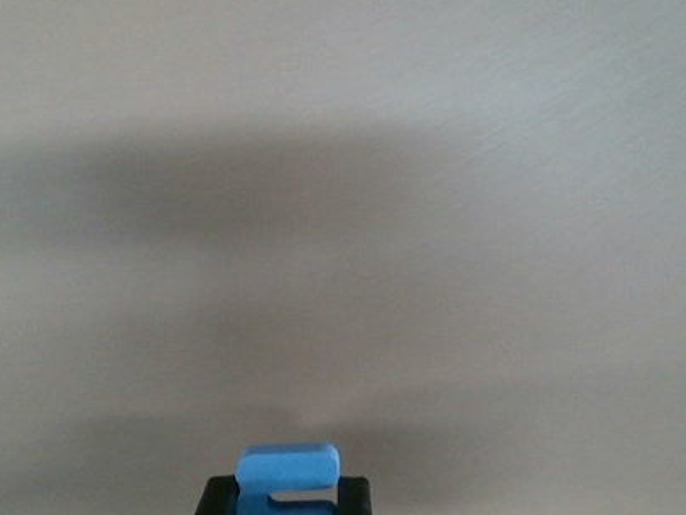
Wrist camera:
From this vantage point, how far off is the spot at pixel (179,51), in inches? Leave out the unit. -> 7.0
From this vantage point, how far off is the spot at pixel (570,51), in inches? Leave out the unit. -> 7.0
From this vantage point, how far off is the spot at pixel (636,39), in inches? Leave out the unit. -> 6.9
From this vantage point, how far off is the spot at pixel (578,345), in inches? Leave out the unit. -> 7.4
From this vantage point, how far off is the spot at pixel (320,331), in inches? Leave out the unit. -> 7.5
